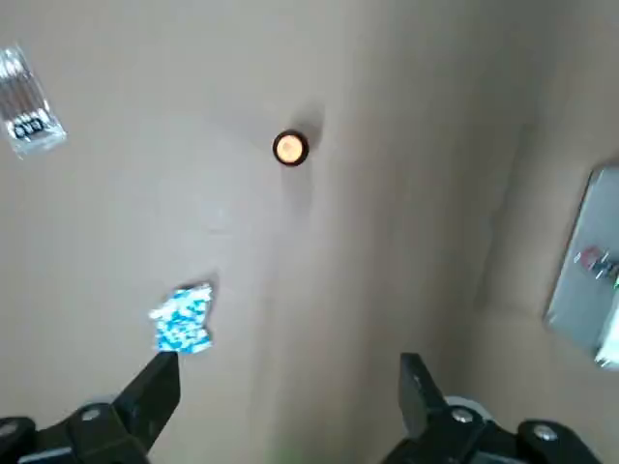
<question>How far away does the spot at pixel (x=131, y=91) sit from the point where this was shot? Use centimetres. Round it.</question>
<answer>51</answer>
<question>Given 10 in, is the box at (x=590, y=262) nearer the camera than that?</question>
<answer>no</answer>
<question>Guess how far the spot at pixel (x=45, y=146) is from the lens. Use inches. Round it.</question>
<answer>21</answer>
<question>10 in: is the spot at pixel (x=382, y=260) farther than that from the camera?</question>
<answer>yes</answer>
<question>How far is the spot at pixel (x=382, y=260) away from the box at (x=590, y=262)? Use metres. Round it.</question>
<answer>0.29</answer>
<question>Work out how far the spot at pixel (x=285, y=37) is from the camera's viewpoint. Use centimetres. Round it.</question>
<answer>50</answer>
